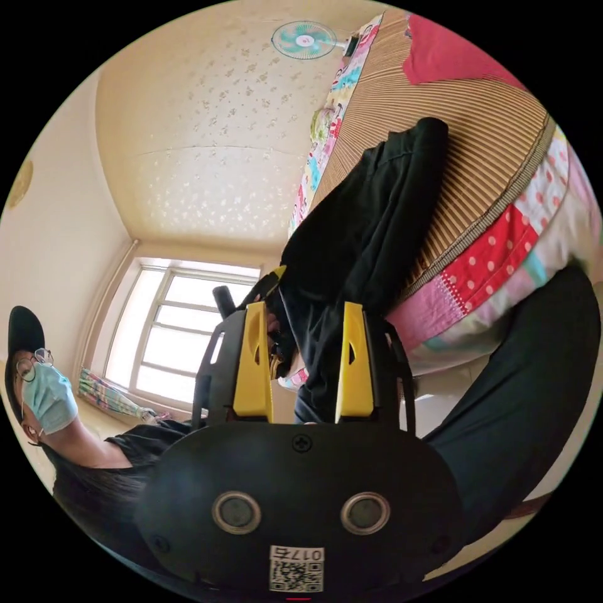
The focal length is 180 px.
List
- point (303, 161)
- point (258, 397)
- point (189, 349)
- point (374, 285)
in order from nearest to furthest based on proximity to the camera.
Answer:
1. point (258, 397)
2. point (374, 285)
3. point (303, 161)
4. point (189, 349)

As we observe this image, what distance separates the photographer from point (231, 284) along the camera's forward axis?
2.117 metres

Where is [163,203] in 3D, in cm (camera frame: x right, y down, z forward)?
(-158.2, -119.4, 140.5)

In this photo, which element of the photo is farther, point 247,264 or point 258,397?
point 247,264

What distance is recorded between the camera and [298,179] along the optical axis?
1.317 m

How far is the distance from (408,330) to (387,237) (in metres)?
0.113

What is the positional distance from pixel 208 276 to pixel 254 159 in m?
1.502

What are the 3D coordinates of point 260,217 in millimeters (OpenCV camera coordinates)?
(-458, -970, 1705)

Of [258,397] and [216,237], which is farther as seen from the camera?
[216,237]

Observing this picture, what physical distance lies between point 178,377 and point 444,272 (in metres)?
2.154

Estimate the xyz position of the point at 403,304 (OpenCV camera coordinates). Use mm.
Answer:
(121, -5, 192)

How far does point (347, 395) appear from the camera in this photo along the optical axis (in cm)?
6.4

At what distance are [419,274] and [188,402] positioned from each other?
2.044 meters

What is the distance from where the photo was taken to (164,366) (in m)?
1.527

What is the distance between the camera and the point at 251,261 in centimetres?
207.2

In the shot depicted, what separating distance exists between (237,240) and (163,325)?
1.372m

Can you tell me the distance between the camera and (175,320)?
1782 millimetres

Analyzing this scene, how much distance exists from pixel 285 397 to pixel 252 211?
6.248ft

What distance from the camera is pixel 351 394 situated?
6.5 centimetres

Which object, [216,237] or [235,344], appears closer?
[235,344]

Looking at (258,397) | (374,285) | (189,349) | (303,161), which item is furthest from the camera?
(189,349)

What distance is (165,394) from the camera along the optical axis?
1399 millimetres

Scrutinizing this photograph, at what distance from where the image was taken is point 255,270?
204.8cm
